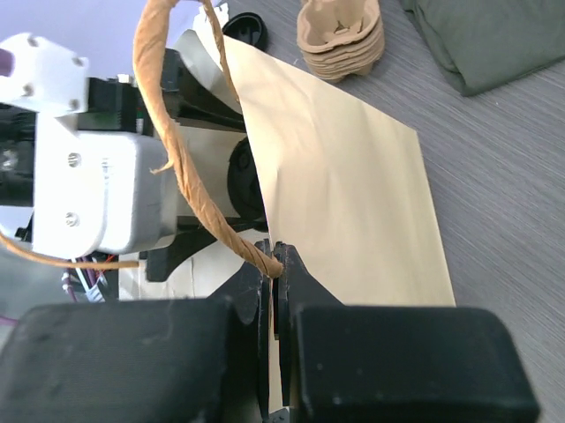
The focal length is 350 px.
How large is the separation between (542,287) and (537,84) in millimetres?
241

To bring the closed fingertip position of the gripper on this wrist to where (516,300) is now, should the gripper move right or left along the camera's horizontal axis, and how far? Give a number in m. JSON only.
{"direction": "right", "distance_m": 0.242}

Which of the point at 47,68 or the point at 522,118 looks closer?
the point at 47,68

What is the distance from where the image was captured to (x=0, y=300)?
0.607 metres

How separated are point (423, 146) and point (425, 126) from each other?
0.094 ft

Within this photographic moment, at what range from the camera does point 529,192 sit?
37.7cm

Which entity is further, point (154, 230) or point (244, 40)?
point (244, 40)

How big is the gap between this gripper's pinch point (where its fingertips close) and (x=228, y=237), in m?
0.046

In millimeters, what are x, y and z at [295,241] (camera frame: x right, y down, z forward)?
(6, 15, 174)

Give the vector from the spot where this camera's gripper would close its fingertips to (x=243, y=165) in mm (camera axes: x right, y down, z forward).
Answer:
(-30, -55, 133)

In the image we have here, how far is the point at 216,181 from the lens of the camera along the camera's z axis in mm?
287

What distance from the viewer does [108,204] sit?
11.3 centimetres

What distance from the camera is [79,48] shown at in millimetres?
627

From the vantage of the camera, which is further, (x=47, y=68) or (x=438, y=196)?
(x=438, y=196)

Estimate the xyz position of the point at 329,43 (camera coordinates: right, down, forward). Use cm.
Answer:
(5.6, -20.4, 41.9)

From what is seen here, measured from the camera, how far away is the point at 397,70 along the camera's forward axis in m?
0.480

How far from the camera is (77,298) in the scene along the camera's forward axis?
1.820 feet

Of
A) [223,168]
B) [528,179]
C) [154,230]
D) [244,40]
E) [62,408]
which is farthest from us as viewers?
[244,40]

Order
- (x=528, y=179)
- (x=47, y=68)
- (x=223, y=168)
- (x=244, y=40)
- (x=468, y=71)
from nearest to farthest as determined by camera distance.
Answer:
(x=47, y=68) → (x=223, y=168) → (x=528, y=179) → (x=468, y=71) → (x=244, y=40)

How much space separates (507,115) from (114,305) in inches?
19.16

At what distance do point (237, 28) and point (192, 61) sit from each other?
443 millimetres

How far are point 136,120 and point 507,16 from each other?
1.603 feet

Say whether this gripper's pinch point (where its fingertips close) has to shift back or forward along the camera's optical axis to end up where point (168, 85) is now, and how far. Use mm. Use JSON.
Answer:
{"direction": "forward", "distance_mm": 21}

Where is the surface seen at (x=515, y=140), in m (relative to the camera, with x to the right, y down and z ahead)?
(0.269, -0.082, 0.398)

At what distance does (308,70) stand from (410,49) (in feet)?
0.487

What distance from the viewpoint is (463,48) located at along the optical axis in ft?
1.397

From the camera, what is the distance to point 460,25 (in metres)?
0.434
